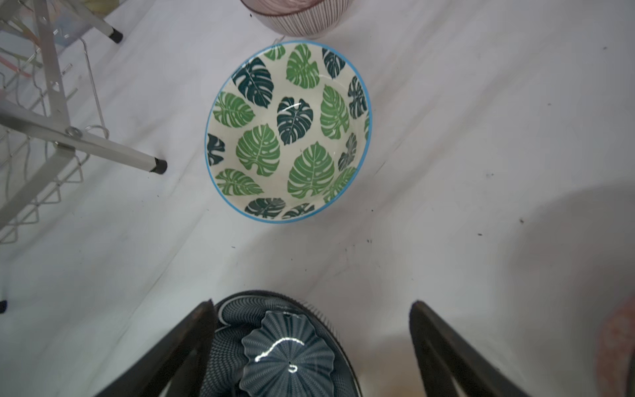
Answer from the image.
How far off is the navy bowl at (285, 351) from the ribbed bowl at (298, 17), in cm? 23.4 centimeters
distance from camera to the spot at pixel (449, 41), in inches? 7.0 inches
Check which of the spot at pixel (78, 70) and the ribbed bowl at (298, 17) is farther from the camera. The spot at pixel (78, 70)
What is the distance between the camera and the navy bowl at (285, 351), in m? 0.169 meters
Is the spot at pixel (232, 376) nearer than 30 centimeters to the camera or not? Yes
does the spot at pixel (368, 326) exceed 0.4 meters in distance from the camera No
